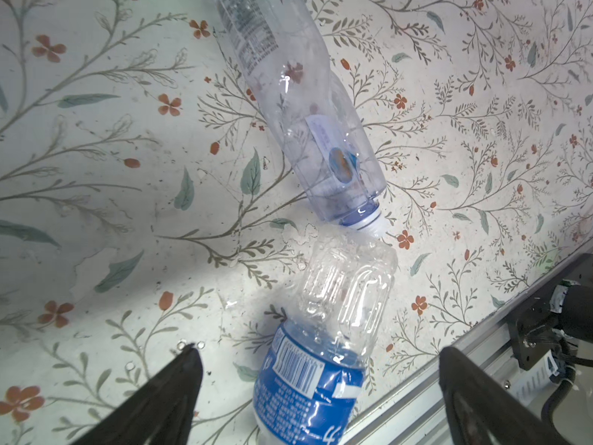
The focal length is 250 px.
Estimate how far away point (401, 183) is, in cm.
23.5
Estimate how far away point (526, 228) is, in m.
0.312
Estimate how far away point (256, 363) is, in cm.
18.7
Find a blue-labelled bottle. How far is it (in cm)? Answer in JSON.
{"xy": [311, 380], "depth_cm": 14.4}
